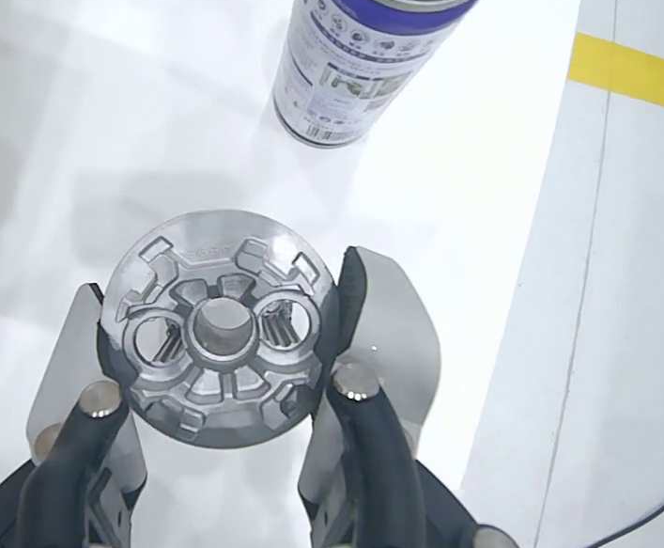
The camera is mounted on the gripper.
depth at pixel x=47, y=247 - 17.3 centimetres
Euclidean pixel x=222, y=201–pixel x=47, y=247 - 7.7 centimetres
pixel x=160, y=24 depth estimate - 18.6 centimetres
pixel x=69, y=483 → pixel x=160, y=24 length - 19.0 centimetres
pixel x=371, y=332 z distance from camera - 9.3 centimetres
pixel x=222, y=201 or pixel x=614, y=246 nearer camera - pixel x=222, y=201
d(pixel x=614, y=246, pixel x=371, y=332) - 92.5 centimetres
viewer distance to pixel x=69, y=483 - 6.2 centimetres
